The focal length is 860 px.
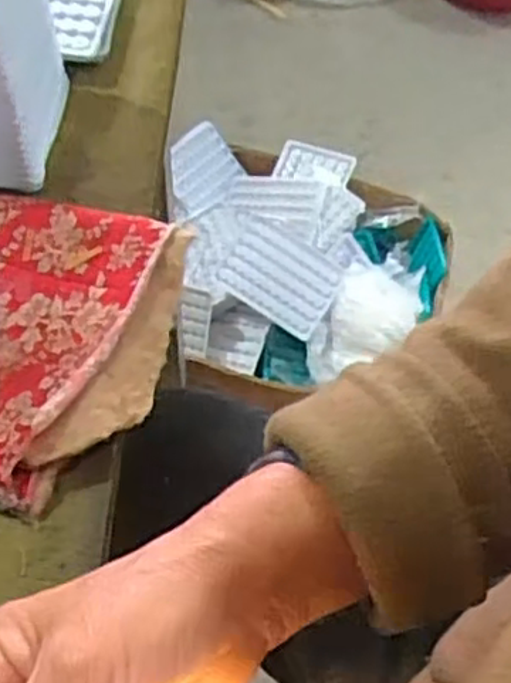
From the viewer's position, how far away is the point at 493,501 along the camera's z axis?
294mm

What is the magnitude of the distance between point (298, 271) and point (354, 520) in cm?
70.6

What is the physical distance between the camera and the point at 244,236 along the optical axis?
99.4 centimetres

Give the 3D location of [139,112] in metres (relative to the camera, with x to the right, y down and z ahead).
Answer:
(-0.072, -0.139, 0.545)

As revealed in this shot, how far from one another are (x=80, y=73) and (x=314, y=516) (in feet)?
1.247

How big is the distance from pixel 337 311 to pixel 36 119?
1.750ft

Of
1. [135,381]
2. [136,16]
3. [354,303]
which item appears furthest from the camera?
[354,303]

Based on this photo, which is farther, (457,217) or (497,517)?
(457,217)

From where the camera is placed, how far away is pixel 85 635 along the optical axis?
0.253 m

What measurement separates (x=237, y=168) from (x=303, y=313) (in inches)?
8.70

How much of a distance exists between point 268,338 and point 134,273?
21.16 inches

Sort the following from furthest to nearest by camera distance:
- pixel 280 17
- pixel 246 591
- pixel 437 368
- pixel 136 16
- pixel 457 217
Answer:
pixel 280 17, pixel 457 217, pixel 136 16, pixel 437 368, pixel 246 591

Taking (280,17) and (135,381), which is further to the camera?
(280,17)

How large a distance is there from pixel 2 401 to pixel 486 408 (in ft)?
0.741

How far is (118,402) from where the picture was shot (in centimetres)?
40.7

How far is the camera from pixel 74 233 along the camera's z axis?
46.4 centimetres

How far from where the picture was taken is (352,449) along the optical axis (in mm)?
292

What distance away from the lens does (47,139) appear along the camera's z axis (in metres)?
0.506

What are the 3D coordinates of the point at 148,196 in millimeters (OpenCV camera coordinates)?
(-62, -82, 504)

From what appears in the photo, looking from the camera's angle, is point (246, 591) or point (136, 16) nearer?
point (246, 591)

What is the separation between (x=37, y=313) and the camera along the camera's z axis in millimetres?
437

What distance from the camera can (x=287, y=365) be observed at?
98.4 centimetres

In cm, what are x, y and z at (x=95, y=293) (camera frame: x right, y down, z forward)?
(-8.3, -2.5, 44.4)
